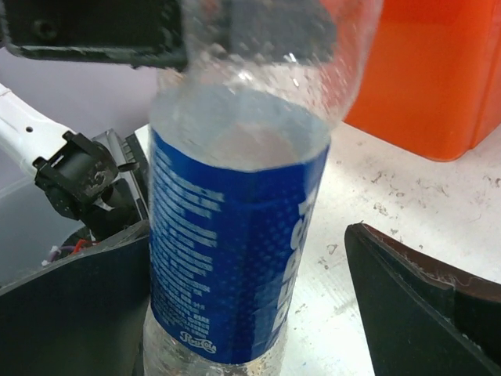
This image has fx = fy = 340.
Measured from the fingertips, the bottle at pixel [212, 334] is 5.8cm away.
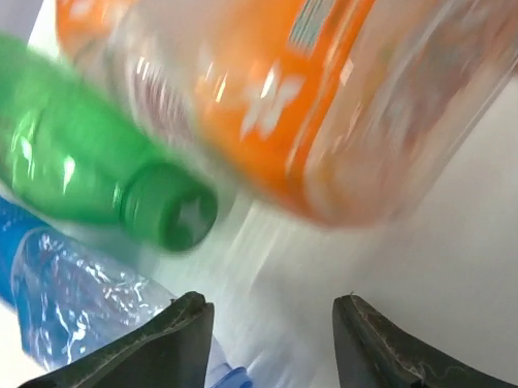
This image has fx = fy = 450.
Measured from the fingertips, the green bottle at pixel [14, 110] is 12.1cm away.
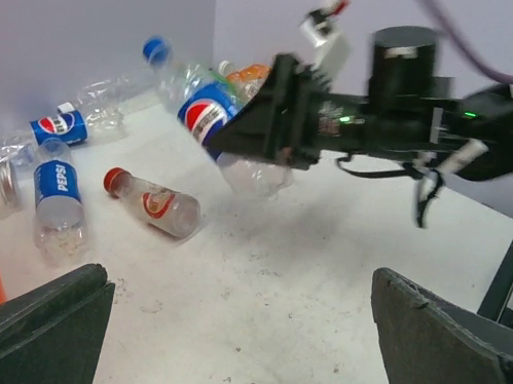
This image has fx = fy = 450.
Measured from the fingertips, the red label at pixel [157, 200] is 44.2cm away.
